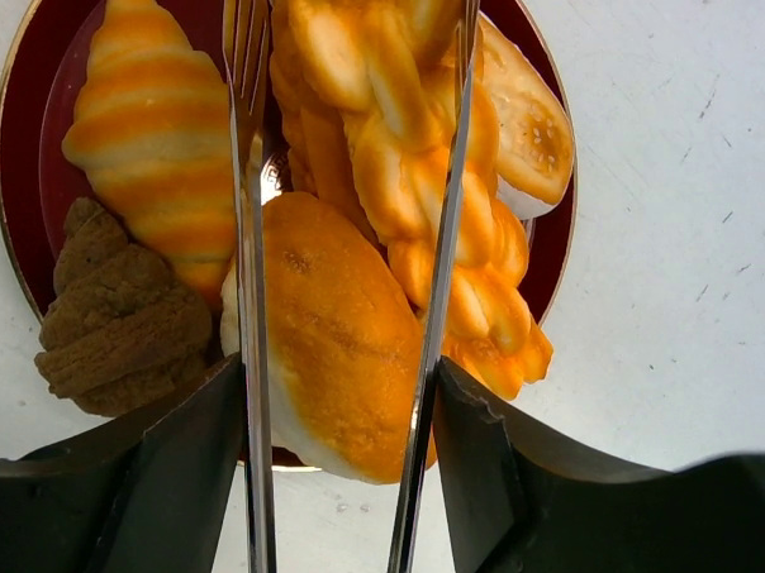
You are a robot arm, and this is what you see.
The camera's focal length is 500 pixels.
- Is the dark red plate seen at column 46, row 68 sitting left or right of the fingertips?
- left
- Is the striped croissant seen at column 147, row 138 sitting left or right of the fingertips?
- left
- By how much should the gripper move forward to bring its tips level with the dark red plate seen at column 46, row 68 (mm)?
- 145 millimetres
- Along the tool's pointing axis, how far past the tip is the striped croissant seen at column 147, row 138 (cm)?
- 10.3 centimetres
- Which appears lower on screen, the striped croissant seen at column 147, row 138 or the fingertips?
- the fingertips
